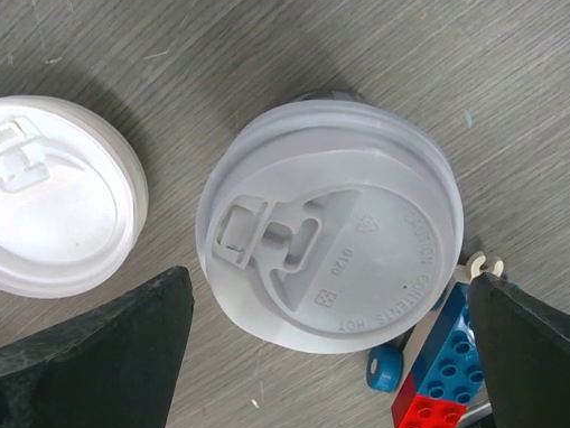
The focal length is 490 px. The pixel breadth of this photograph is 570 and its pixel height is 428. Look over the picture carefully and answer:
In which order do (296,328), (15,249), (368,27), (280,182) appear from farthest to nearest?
1. (15,249)
2. (368,27)
3. (296,328)
4. (280,182)

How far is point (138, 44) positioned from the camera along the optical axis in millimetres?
228

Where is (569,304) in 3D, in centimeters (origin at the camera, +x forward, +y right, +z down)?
(27.8, 17.5, 5.5)

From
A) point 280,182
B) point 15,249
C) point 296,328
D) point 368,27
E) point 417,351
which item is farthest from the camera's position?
point 417,351

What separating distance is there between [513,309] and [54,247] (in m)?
0.21

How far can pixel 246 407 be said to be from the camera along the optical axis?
329 mm

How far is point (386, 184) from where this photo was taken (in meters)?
0.14

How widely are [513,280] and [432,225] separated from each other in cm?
15.8

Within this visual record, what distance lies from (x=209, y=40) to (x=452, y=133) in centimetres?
12.4

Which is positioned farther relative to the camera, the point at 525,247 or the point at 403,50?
the point at 525,247

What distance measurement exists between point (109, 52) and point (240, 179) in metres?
0.13

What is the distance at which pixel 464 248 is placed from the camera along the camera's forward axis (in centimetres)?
26.5

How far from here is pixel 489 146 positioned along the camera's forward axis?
0.24 meters

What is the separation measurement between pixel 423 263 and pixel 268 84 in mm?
122

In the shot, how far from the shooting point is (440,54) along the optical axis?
0.723ft

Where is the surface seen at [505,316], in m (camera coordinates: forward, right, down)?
(0.111, 0.053, 0.025)

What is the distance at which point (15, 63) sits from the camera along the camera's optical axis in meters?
0.24

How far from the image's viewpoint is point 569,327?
91 millimetres

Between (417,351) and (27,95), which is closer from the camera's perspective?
(27,95)

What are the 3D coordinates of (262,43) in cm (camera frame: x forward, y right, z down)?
(22.4, -0.9, -7.8)

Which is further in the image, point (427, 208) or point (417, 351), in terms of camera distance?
point (417, 351)

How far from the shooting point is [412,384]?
0.855ft

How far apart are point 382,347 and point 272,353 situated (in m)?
0.07
